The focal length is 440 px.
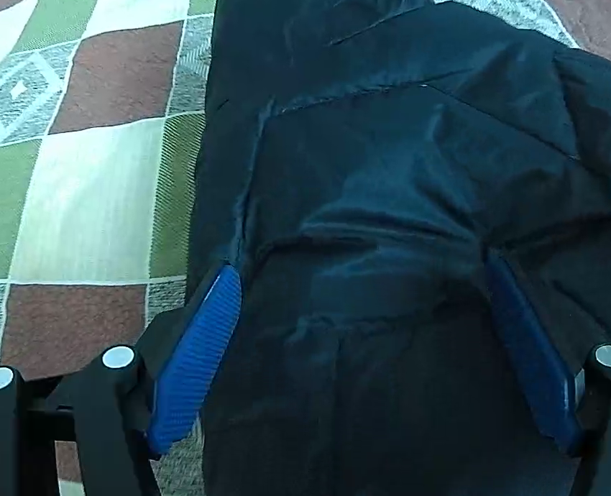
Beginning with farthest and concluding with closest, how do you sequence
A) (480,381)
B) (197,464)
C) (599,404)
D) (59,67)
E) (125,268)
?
(59,67), (125,268), (197,464), (480,381), (599,404)

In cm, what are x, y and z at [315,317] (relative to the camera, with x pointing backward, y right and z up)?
(-11.1, 0.2, -1.7)

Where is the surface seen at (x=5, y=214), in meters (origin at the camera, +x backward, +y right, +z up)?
(-0.244, -0.199, 0.010)

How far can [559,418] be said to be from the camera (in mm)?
65

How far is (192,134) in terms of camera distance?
25.6 cm

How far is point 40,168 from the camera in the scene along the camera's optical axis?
25.8 centimetres

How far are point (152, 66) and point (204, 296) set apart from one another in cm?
24.7

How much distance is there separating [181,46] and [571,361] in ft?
1.021

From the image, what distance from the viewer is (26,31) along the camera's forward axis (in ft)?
1.096

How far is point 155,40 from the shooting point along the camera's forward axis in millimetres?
299

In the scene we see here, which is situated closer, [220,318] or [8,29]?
[220,318]

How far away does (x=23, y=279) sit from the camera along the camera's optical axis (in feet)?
0.736

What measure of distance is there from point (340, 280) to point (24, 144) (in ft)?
0.902

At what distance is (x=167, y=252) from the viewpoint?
0.739 ft

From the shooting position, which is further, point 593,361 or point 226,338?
point 226,338

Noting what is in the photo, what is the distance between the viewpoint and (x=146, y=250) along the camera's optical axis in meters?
0.227

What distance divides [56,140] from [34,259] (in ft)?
0.290

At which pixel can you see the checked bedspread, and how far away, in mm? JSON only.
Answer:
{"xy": [8, 139], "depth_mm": 273}
